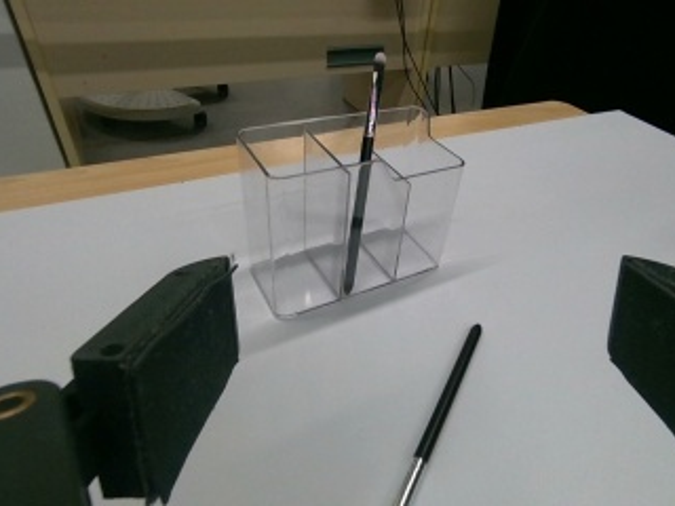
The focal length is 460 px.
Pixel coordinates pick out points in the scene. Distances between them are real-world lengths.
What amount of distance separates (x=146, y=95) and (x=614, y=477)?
1939 mm

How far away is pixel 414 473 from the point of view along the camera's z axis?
0.212 m

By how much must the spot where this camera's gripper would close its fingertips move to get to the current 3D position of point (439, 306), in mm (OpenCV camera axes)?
(50, 29, 191)

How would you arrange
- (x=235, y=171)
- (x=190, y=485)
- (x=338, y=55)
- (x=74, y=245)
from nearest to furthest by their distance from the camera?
1. (x=190, y=485)
2. (x=74, y=245)
3. (x=235, y=171)
4. (x=338, y=55)

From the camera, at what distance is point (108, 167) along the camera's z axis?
1.512 ft

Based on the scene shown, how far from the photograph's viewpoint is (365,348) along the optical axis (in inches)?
10.75

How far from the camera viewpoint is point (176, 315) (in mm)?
75

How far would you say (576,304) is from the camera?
1.013 ft

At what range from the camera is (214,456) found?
0.220 meters

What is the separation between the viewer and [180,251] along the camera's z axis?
336mm

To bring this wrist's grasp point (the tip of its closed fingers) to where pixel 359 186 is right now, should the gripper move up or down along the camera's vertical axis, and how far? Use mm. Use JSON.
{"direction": "up", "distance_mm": 43}

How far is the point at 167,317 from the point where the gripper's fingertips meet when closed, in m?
0.060

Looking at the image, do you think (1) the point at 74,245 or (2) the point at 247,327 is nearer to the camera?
(2) the point at 247,327

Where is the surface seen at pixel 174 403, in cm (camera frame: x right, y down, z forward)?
(-2.5, 2.4, 7.4)

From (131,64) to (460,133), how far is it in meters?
1.079

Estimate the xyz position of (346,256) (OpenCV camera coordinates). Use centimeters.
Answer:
(0.6, 0.2, 27.8)

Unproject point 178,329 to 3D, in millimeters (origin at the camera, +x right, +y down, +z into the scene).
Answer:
(-25, 12, 74)

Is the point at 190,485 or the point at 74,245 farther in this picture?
the point at 74,245

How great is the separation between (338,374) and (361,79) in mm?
1949

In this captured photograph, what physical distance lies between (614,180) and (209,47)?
1.219 metres

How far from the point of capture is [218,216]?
1.225ft

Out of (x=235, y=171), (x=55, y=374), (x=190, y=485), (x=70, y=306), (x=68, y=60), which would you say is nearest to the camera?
(x=190, y=485)

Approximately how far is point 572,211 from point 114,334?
16.57 inches

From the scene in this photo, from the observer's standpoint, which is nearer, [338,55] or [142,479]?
[142,479]

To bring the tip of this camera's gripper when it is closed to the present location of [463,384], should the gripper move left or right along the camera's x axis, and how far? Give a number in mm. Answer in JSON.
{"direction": "right", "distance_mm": 52}

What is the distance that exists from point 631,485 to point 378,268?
0.590ft

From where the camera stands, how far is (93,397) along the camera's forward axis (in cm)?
6.4
